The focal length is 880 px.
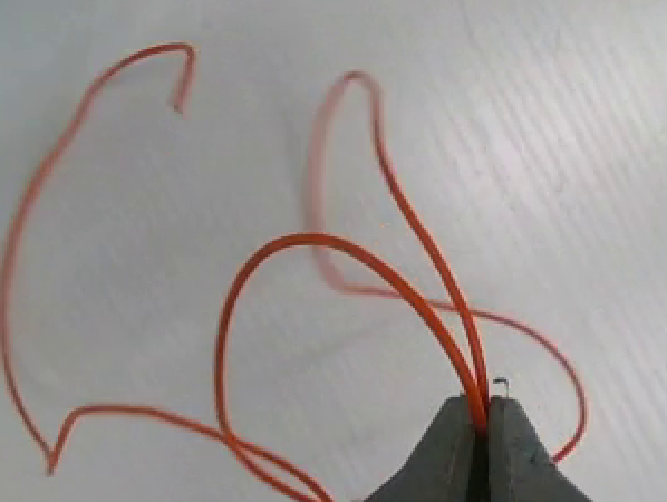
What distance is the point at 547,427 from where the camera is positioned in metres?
0.286

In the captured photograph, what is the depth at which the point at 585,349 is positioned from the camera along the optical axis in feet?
0.925

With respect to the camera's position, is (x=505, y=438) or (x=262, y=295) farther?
(x=262, y=295)

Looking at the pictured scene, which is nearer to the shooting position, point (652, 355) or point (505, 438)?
point (505, 438)

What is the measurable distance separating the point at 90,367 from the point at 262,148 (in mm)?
88

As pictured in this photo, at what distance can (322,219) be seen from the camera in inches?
11.11

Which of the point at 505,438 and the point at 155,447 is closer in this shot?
the point at 505,438

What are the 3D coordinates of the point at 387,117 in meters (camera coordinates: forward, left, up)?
(0.277, -0.017, 0.041)

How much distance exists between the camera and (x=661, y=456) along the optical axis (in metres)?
0.285

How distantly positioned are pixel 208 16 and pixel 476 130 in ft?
0.286

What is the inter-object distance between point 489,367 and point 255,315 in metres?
0.077

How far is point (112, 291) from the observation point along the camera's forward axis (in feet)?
0.945

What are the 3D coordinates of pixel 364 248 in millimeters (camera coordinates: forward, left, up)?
(282, -11, 0)

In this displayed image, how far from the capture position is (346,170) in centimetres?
28.0

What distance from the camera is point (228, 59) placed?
27.9 centimetres

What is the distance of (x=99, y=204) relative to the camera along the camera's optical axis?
28.5 cm

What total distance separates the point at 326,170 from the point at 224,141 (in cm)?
3.2

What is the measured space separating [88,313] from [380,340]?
0.091 meters

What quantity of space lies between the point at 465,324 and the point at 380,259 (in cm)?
3.5

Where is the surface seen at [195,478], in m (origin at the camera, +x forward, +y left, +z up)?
(0.293, 0.044, -0.075)

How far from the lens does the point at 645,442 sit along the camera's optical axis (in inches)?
11.20
